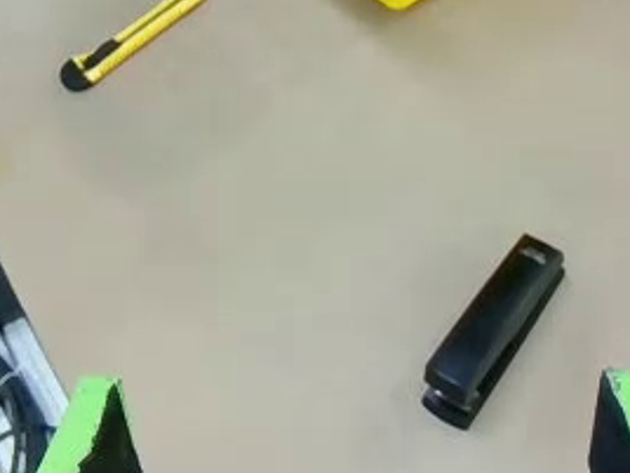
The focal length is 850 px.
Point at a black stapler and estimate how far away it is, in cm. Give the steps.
Pixel: (473, 358)
Opposite edges: (435, 415), (545, 243)
Size in the image = √((545 - 435)² + (415 - 243)²) = 204 px
Physical size ≈ 12.1 cm
Distance = focal length × physical size / size in the image = 850 × 12.1 / 204 = 50.4 cm
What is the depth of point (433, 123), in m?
0.60
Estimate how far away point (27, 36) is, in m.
0.74
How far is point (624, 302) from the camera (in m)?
0.50
